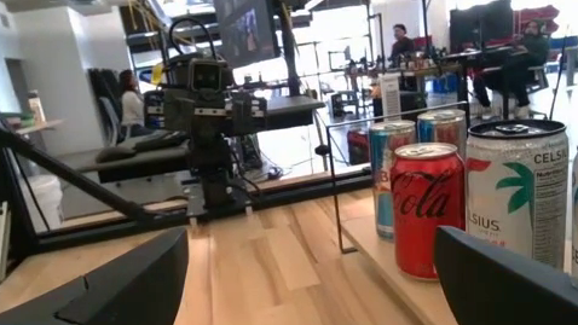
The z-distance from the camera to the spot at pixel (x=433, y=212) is 0.3 metres.
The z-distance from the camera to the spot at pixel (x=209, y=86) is 0.6 metres.
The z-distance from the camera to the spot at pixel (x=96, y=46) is 4.7 metres.
